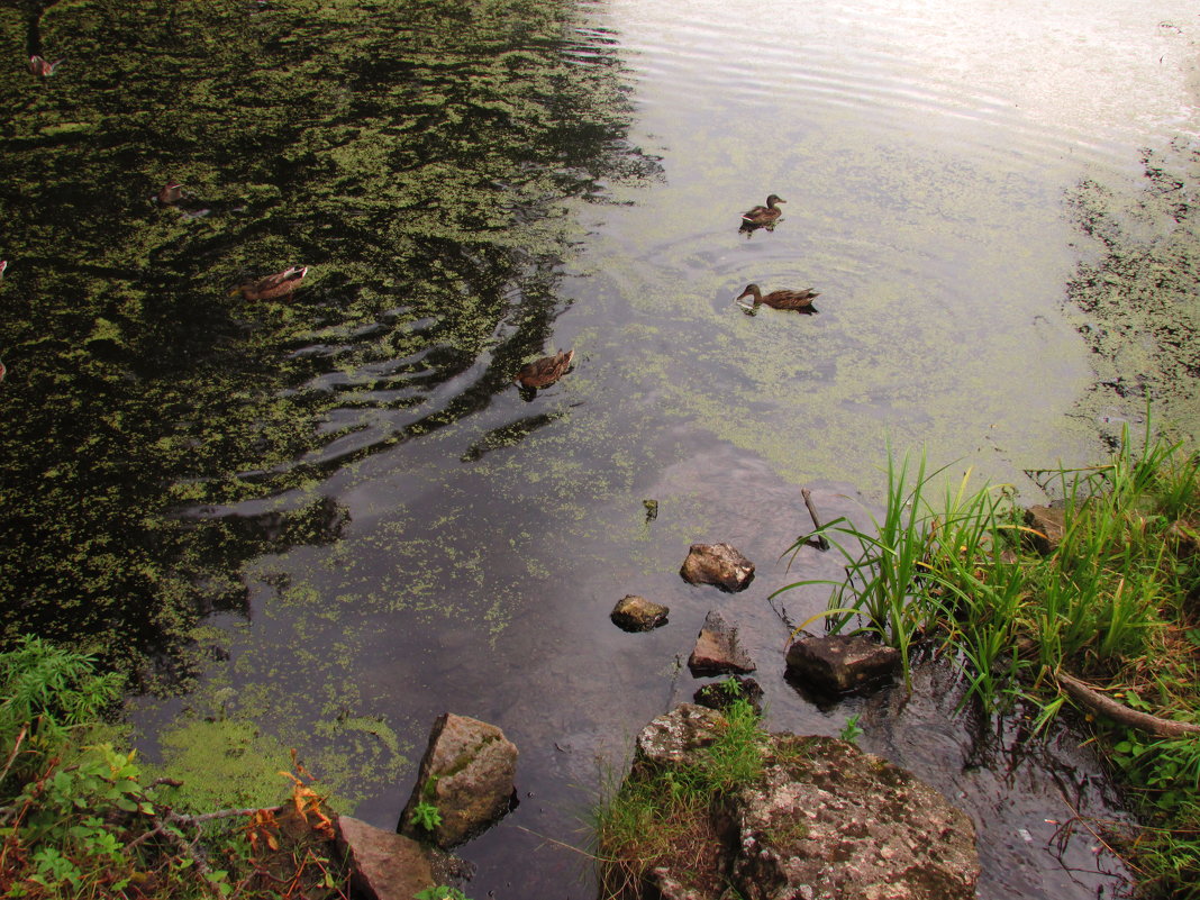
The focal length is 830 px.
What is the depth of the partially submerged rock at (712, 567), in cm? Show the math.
Edges: (684, 559), (754, 575)
Physical size ≈ 27.8 cm
Size in pixels = √((754 - 684)² + (575 - 559)²) = 72 px
Depth = focal length · physical size / size in pixels = 830 · 27.8 / 72 = 320.5 cm
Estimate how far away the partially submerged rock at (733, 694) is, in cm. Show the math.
Edges: (694, 693), (762, 697)
Physical size ≈ 21.9 cm
Size in pixels = √((762 - 694)² + (697 - 693)²) = 68 px
Depth = focal length · physical size / size in pixels = 830 · 21.9 / 68 = 267.3 cm
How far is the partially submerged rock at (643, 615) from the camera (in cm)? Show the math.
Edges: (610, 613), (669, 612)
Physical size ≈ 21.0 cm
Size in pixels = √((669 - 610)² + (613 - 612)²) = 59 px
Depth = focal length · physical size / size in pixels = 830 · 21.0 / 59 = 295.4 cm
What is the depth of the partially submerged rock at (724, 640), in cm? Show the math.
Edges: (687, 666), (755, 666)
Physical size ≈ 23.0 cm
Size in pixels = 755 - 687 = 68 px
Depth = focal length · physical size / size in pixels = 830 · 23.0 / 68 = 280.7 cm
